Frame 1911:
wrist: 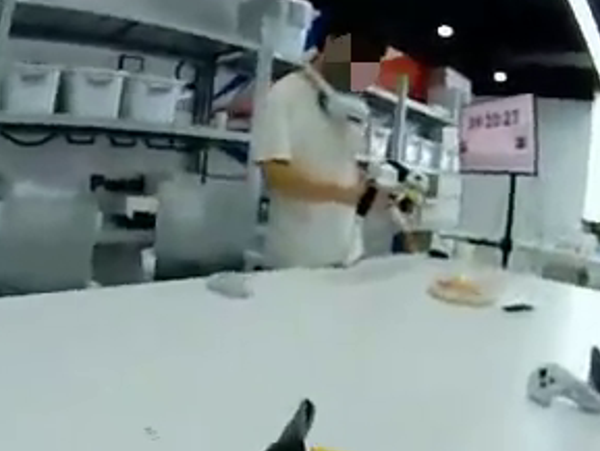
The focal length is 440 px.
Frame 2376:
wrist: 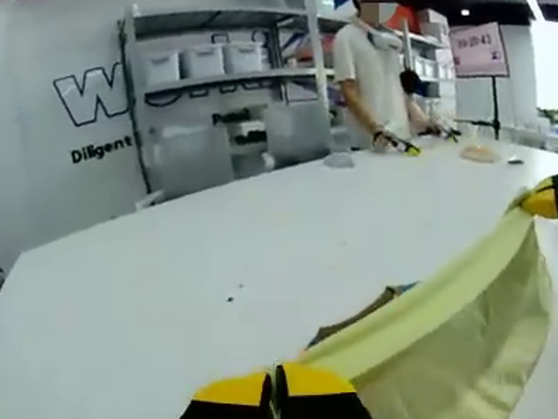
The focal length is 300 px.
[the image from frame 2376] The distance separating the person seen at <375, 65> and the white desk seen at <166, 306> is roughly 4.5 ft.
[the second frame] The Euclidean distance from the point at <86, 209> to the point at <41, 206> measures 1.3 ft.
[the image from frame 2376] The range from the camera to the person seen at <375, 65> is 4.2 ft.
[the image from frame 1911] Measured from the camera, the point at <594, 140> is 15.4 ft away.
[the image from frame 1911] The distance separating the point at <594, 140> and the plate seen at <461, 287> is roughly 16.4 ft.
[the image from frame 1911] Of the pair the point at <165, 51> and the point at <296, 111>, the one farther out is the point at <165, 51>.
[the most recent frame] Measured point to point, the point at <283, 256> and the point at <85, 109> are 7.7 ft apart.
